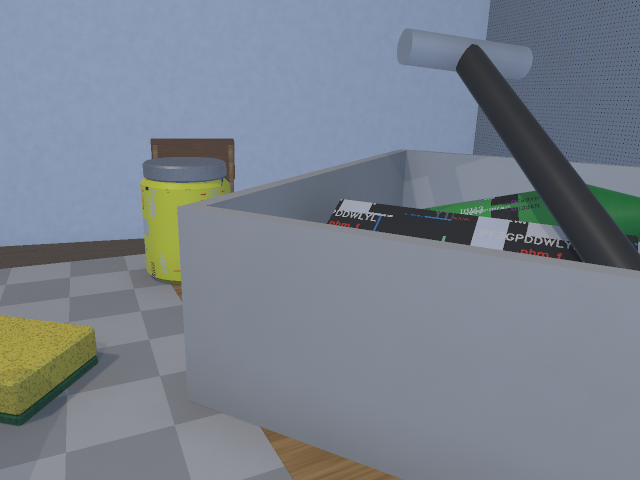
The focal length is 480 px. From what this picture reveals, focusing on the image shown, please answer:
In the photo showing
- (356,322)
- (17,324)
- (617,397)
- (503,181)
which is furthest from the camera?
(503,181)

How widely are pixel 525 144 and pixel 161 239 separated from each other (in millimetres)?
323

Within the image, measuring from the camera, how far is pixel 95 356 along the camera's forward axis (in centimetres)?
33.0

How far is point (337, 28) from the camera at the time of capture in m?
3.73

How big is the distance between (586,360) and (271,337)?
0.14m

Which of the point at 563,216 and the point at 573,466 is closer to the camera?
the point at 573,466

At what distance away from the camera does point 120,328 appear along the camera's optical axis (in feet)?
1.25

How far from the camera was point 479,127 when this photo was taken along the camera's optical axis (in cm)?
430.5

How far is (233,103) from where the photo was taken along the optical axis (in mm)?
3648

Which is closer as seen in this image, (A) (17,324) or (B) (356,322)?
(B) (356,322)

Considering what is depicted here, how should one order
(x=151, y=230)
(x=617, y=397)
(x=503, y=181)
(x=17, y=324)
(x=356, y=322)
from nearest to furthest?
(x=617, y=397) → (x=356, y=322) → (x=17, y=324) → (x=151, y=230) → (x=503, y=181)

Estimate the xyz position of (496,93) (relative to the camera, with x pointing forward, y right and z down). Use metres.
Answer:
(0.343, 0.125, -0.104)

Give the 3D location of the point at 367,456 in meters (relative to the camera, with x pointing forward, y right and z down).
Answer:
(0.244, 0.024, 0.109)

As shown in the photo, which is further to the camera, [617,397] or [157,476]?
[157,476]

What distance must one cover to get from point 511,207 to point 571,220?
8.6 cm

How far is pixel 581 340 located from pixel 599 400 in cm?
2.5

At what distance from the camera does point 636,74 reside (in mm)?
2877

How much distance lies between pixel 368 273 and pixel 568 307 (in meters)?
0.08

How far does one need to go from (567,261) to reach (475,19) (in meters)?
4.47

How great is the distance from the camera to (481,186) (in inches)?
22.18

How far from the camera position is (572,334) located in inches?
7.33

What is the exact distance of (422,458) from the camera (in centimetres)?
23.0

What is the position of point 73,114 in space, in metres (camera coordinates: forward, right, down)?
(3.338, -1.698, -0.865)
